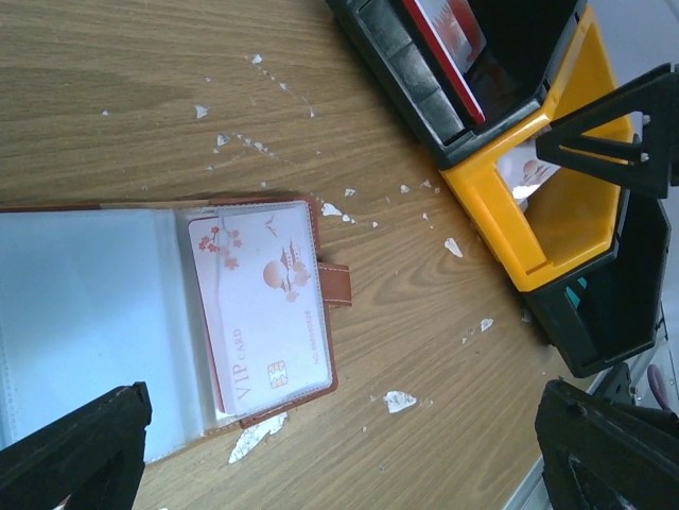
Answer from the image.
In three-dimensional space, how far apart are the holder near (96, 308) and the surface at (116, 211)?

Approx. 3.6 cm

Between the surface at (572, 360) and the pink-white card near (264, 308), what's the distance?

Approx. 28.6 cm

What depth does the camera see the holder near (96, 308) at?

Approx. 14.7 cm

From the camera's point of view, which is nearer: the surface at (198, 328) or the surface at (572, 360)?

The surface at (198, 328)

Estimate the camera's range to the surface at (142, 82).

Approx. 17.5 cm

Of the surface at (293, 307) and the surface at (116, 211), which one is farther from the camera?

The surface at (293, 307)

